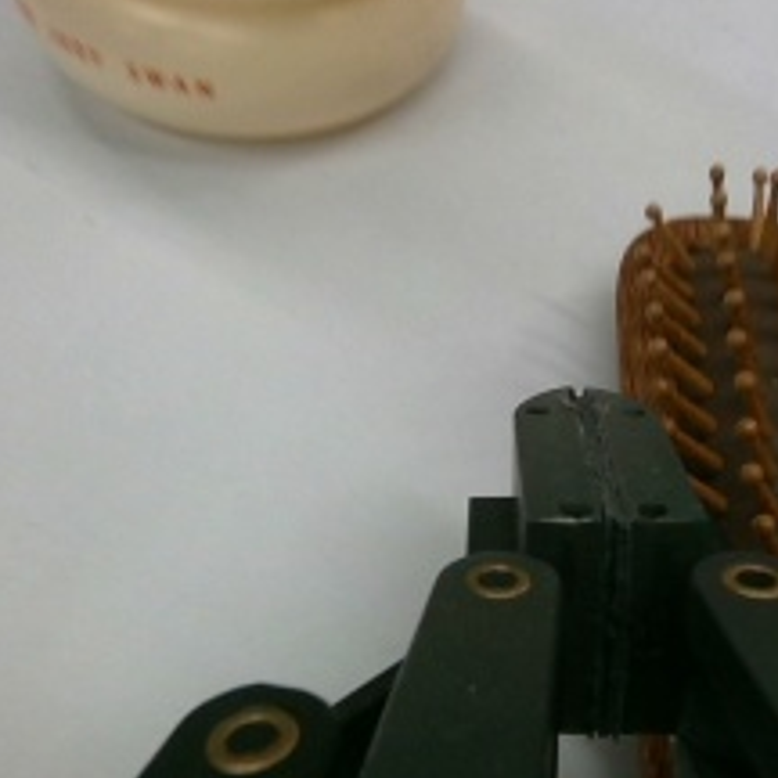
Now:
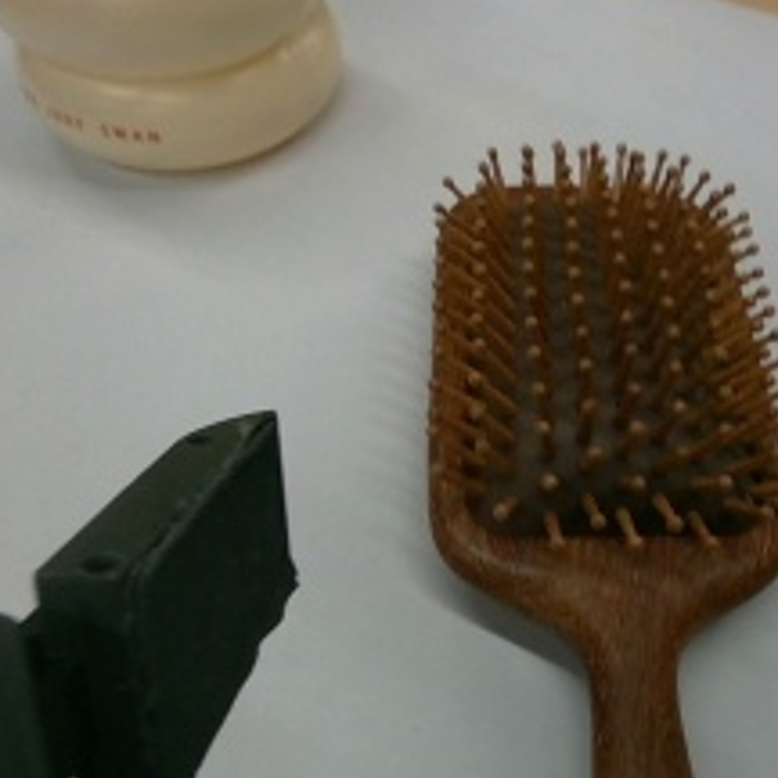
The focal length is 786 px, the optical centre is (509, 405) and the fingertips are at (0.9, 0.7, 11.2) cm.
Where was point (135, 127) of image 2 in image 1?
[176, 71]
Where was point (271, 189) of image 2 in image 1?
[362, 173]
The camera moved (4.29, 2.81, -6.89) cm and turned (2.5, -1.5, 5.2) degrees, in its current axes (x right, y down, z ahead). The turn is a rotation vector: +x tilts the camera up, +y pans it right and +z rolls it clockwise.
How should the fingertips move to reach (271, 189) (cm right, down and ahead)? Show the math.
In image 1: (362, 173)
Lens distortion: small
Without the rotation = (362, 173) rotated by (-2.5, 1.5, -5.2) degrees = (366, 224)
Disparity in x = 366 − 271 = 95 px
Pixels from centre = 366 − 509 = -143 px
Depth = (focal length × move right − pixels from centre × move ahead) ÷ disparity = (786 × 4.29 − (-143) × (-6.89)) ÷ 95 = (3371.94 − 985.27) ÷ 95 = 2386.67 ÷ 95 = 25.1 cm
Right of the camera = (x − centre x) × depth ÷ focal length = (271 − 509) × 25.1 ÷ 786 = -7.6 cm
Down from the camera = (y − centre y) × depth ÷ focal length = (189 − 405) × 25.1 ÷ 786 = -6.9 cm
Offset = (right, down, depth) − fingertips = (-7.6, -6.9, 25.1) − (0.9, 0.7, 11.2) = (-8.5, -7.6, 13.9) cm
Between the fingers? no
